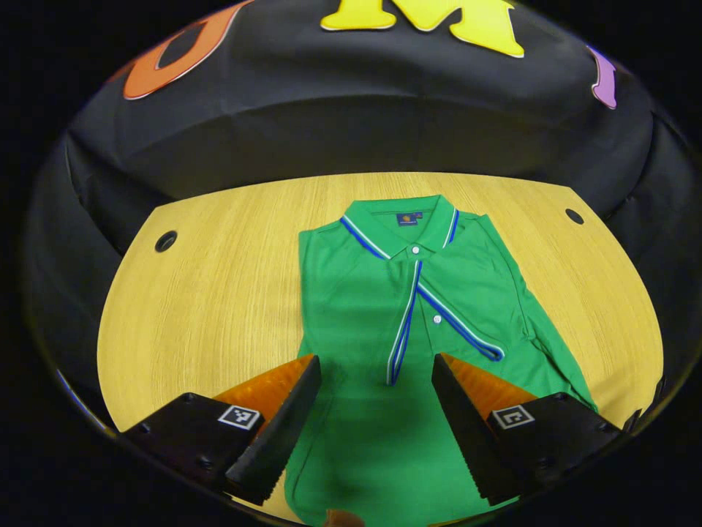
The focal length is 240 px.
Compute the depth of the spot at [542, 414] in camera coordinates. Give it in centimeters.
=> About 4.8 centimeters.
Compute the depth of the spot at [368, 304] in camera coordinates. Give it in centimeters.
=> About 23.8 centimeters.
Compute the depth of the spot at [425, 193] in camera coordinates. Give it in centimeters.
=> About 34.9 centimeters.
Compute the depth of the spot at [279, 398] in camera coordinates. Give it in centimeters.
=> About 9.5 centimeters.
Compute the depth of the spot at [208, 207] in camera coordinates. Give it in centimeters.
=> About 38.3 centimeters.
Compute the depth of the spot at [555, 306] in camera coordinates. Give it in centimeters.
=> About 21.3 centimeters.
